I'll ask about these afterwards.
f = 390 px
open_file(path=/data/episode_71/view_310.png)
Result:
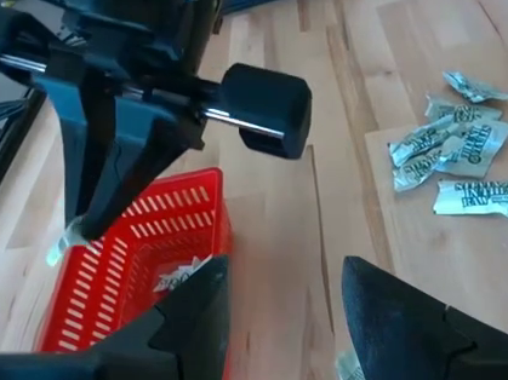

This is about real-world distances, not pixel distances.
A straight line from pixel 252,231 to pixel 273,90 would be sixteen centimetres long.
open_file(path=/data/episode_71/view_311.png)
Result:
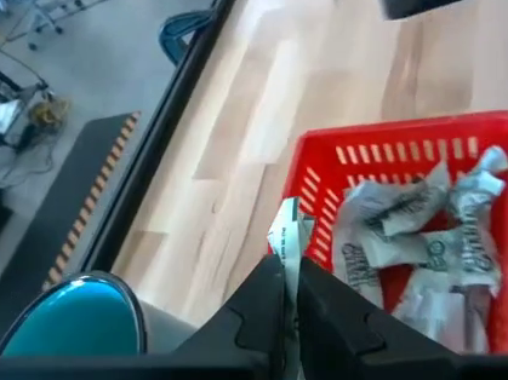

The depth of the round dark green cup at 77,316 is twenty-one centimetres.
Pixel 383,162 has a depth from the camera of twenty-three centimetres.
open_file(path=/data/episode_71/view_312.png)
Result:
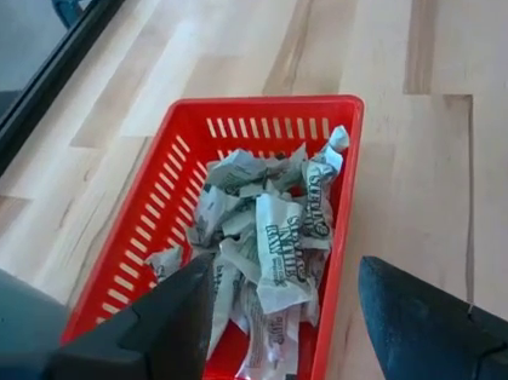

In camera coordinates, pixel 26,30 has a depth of two hundred forty-nine centimetres.
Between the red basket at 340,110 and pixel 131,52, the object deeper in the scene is pixel 131,52.
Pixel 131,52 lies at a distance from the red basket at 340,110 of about twenty-seven centimetres.
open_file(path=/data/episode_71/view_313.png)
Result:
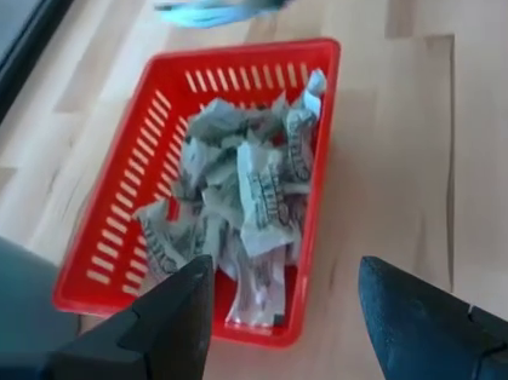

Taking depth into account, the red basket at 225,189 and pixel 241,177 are one centimetre apart.
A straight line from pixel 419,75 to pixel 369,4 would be eight centimetres long.
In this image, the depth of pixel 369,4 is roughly twenty-nine centimetres.
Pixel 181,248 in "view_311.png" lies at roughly thirty-two centimetres from the camera.
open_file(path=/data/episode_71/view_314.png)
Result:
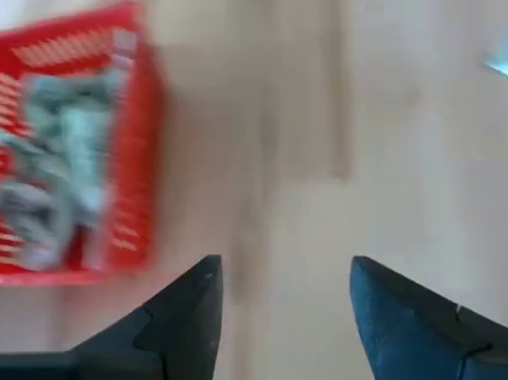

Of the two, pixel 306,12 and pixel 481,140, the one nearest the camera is pixel 481,140.
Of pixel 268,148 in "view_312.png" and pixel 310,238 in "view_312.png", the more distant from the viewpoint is pixel 268,148 in "view_312.png".
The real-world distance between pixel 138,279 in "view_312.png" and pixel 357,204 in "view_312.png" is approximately thirteen centimetres.
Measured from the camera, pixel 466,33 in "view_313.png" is twenty-five centimetres away.
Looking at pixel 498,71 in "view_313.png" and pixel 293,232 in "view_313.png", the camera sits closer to pixel 293,232 in "view_313.png".
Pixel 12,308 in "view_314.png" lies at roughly twenty-four centimetres from the camera.
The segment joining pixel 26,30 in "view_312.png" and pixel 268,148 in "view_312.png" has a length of two hundred eighty-five centimetres.
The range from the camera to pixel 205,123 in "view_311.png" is thirty-nine centimetres.
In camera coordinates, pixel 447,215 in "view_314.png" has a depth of eighteen centimetres.
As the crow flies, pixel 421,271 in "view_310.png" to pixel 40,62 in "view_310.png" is twenty-five centimetres.
